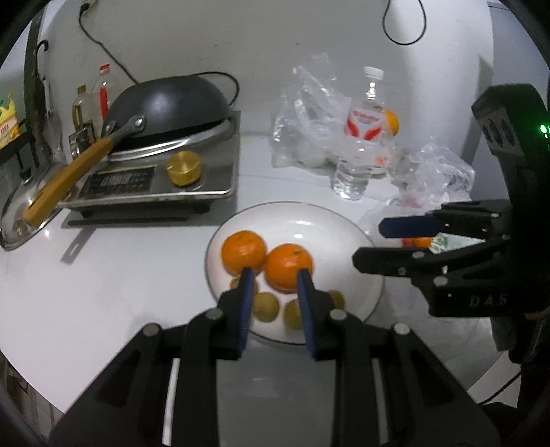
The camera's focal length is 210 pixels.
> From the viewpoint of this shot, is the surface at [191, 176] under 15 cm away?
No.
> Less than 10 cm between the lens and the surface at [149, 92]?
No.
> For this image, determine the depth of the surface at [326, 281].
20.9 cm.
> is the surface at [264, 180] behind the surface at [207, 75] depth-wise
No.
